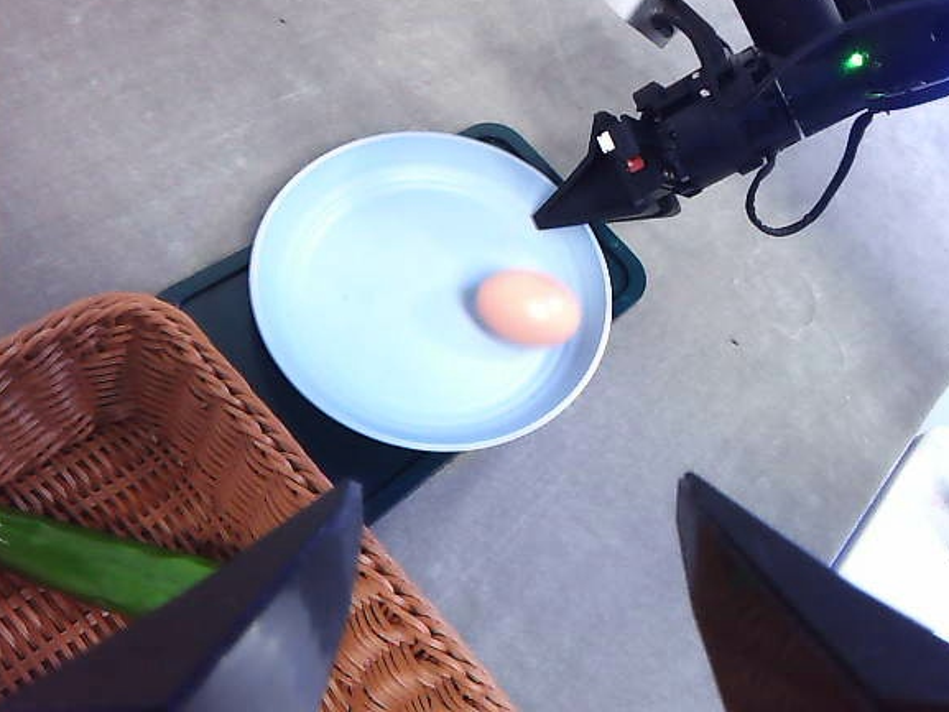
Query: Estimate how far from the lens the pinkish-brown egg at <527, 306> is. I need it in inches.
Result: 17.0 in
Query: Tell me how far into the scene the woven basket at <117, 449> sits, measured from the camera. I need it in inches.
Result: 13.9 in
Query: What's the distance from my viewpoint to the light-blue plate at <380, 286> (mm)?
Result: 439 mm
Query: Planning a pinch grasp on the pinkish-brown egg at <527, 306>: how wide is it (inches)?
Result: 2.5 in
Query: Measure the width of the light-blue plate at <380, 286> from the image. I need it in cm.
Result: 20.5 cm
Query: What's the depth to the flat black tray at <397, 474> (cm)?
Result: 39.1 cm
